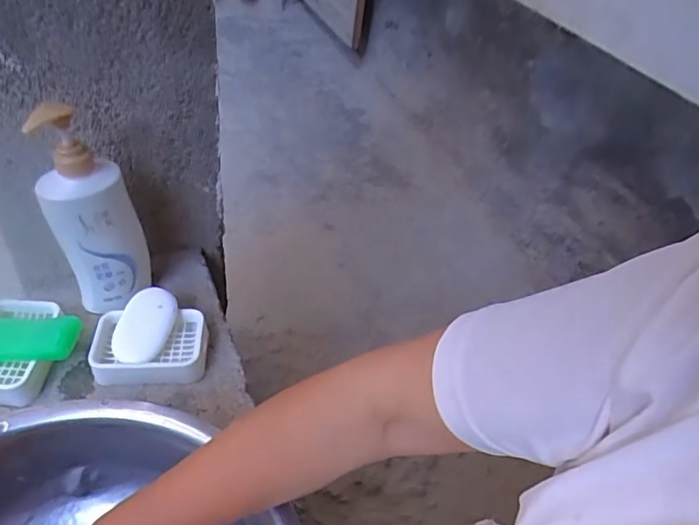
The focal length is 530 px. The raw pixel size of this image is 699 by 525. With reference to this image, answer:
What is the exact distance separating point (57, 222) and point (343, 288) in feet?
3.242

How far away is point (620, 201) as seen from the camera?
1.454 m

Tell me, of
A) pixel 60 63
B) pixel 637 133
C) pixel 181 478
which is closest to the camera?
pixel 181 478

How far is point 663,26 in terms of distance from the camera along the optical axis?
3.848 feet

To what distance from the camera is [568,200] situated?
64.18 inches

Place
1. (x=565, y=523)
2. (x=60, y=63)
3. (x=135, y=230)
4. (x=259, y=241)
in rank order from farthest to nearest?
(x=259, y=241)
(x=135, y=230)
(x=60, y=63)
(x=565, y=523)

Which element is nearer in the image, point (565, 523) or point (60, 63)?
point (565, 523)

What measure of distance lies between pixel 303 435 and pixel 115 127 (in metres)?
0.420

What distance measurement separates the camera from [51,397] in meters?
0.530

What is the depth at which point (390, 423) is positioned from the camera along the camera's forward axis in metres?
0.319

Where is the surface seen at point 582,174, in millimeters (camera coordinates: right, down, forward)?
(654, -244, 1554)

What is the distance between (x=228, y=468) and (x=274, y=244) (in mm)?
1280

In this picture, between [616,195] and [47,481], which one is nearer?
[47,481]

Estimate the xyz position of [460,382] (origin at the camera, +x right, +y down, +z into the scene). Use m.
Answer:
(0.057, 0.063, 0.276)

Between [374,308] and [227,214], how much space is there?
54.4cm

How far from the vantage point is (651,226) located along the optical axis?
57.14 inches

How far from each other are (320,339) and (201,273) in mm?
782

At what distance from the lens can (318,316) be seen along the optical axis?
4.754 ft

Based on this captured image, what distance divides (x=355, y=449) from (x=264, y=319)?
1.116 metres

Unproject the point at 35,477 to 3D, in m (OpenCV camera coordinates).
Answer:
(-0.268, 0.183, 0.428)

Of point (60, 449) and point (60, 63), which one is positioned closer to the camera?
point (60, 449)

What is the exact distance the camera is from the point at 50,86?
51.1 centimetres

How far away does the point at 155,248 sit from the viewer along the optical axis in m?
0.672
